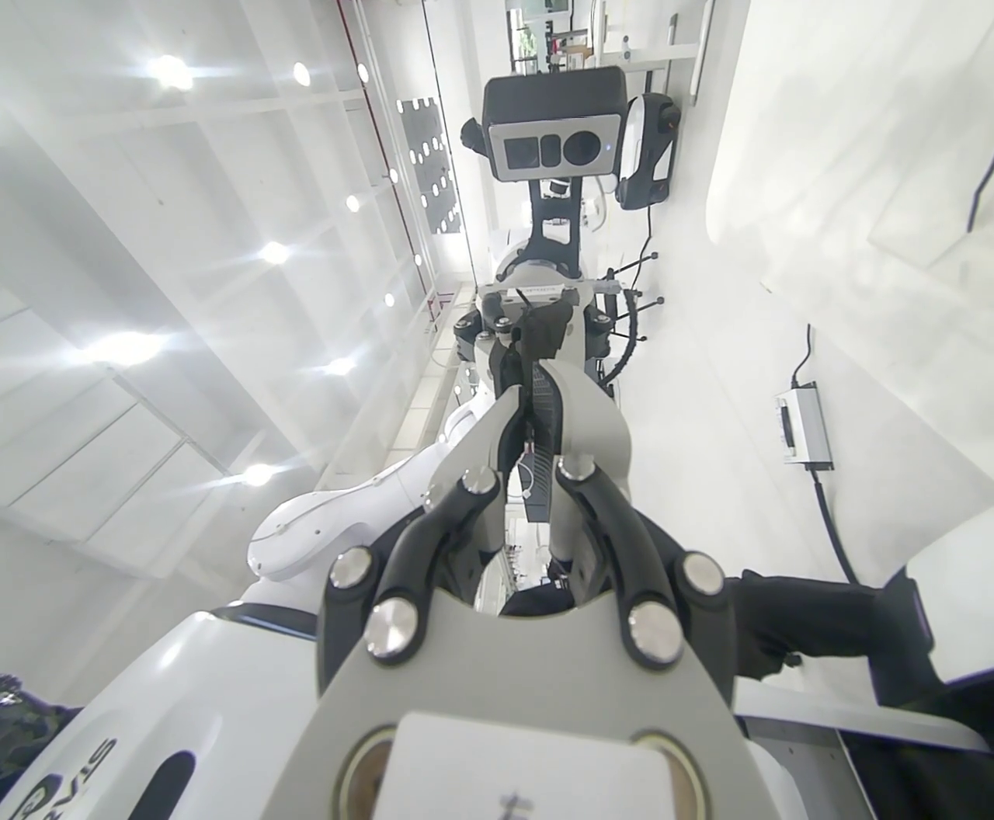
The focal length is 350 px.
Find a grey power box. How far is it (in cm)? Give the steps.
Pixel: (802, 425)
Edges: (793, 388), (809, 466)
Apparent size = √((809 − 793)² + (466 − 388)²) = 80 px
Real size ≈ 24.9 cm
Depth = focal length × real size / apparent size = 350 × 24.9 / 80 = 108.9 cm
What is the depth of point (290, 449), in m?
4.665
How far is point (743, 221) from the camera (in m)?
0.346
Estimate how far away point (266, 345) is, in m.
4.315
